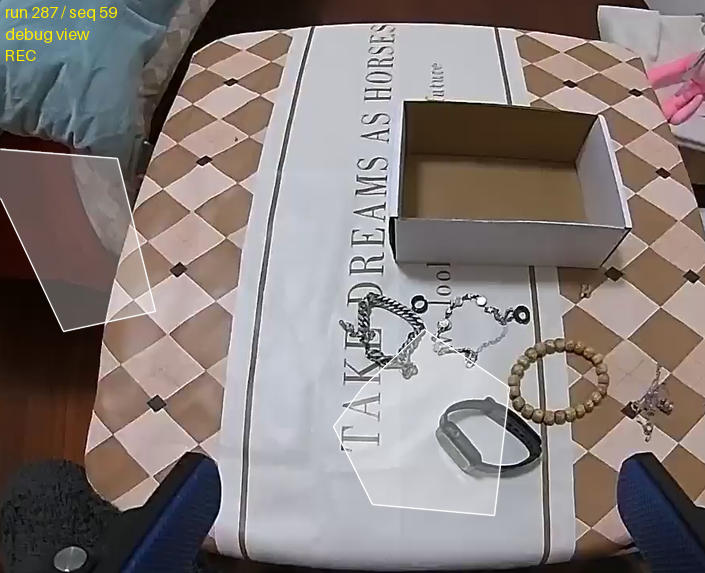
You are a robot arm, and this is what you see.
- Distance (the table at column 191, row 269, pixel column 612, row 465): 39.0 centimetres
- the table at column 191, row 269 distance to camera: 42.3 centimetres
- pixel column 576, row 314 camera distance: 36.9 centimetres
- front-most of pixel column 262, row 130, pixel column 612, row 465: pixel column 612, row 465
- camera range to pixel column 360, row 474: 33.7 centimetres
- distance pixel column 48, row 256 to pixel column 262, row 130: 43.8 centimetres
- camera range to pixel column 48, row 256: 65.8 centimetres
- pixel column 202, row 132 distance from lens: 49.2 centimetres
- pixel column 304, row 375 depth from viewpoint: 37.3 centimetres
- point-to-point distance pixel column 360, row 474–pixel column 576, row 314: 21.6 centimetres
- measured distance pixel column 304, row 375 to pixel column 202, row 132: 29.2 centimetres
